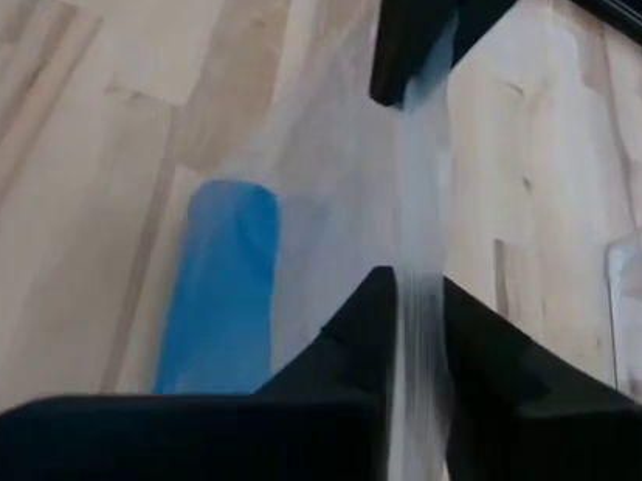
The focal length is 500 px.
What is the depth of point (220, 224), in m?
0.260
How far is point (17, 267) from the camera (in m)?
0.215
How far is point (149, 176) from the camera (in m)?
0.258
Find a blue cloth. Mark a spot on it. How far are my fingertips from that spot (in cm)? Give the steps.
Where the fingertips would meet: at (413, 290), depth ~ 10.9 cm
Blue cloth: at (217, 331), depth ~ 24.0 cm
Forward = object depth - fingertip depth = 24.0 - 10.9 = 13.1 cm
Right of the fingertips ~ -8.1 cm
Down from the fingertips ~ 4.2 cm
Straight-line distance = sqrt(forward**2 + right**2 + down**2) = sqrt(13.1**2 + (-8.1)**2 + 4.2**2) = 16.0 cm
